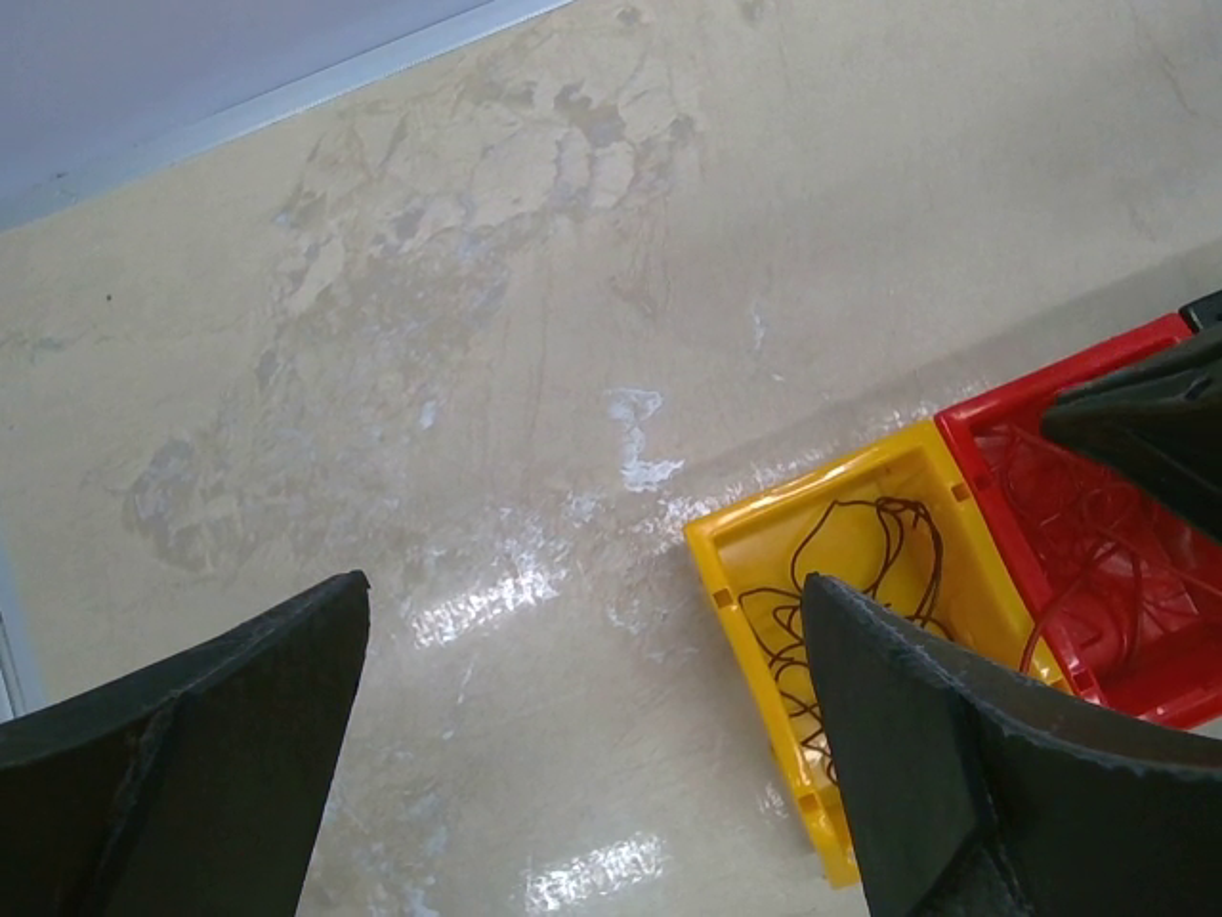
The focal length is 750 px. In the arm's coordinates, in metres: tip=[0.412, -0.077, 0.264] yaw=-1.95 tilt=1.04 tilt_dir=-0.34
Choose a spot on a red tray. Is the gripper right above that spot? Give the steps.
Red tray: pixel (1117, 581)
Spot straight below the gripper: (632, 602)
Gap right in the image ≈ 0.250 m
Gap up in the image ≈ 0.009 m
Image right, in the arm's axes = (cos(yaw), sin(yaw)) = (cos(-1.95), sin(-1.95)) = (-0.370, -0.929)
Image up, in the arm's axes = (-sin(yaw), cos(yaw)) = (0.929, -0.370)
Move = gap right * image right + gap up * image up = 0.250 * (-0.370, -0.929) + 0.009 * (0.929, -0.370) = (-0.084, -0.236) m
New position = tip + move = (0.412, -0.077) + (-0.084, -0.236) = (0.328, -0.313) m
Distance to move = sqrt((-0.084)^2 + (-0.236)^2) = 0.251 m
Lined up (within 0.02 m)? 0.251 >= 0.02, so no
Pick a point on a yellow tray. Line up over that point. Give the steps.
Yellow tray: pixel (923, 469)
Spot straight below the gripper: (632, 602)
Gap right in the image ≈ 0.130 m
Gap up in the image ≈ 0.056 m
Image right, in the arm's axes = (cos(yaw), sin(yaw)) = (cos(-1.95), sin(-1.95)) = (-0.370, -0.929)
Image up, in the arm's axes = (-sin(yaw), cos(yaw)) = (0.929, -0.370)
Move = gap right * image right + gap up * image up = 0.130 * (-0.370, -0.929) + 0.056 * (0.929, -0.370) = (0.004, -0.141) m
New position = tip + move = (0.412, -0.077) + (0.004, -0.141) = (0.416, -0.218) m
Distance to move = sqrt(0.004^2 + (-0.141)^2) = 0.141 m
Lined up before moving (within 0.02 m)? 0.141 >= 0.02, so no
